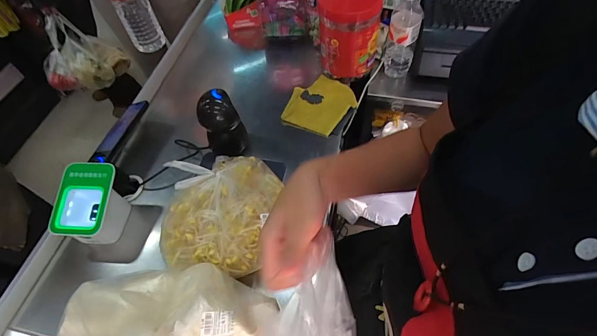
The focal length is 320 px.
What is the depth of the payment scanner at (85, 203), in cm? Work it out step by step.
Edges: (53, 208), (131, 208)
Real size: about 15.6 cm
Apparent size = 131 - 53 = 78 px
Depth = focal length * real size / apparent size = 320 * 15.6 / 78 = 64.0 cm
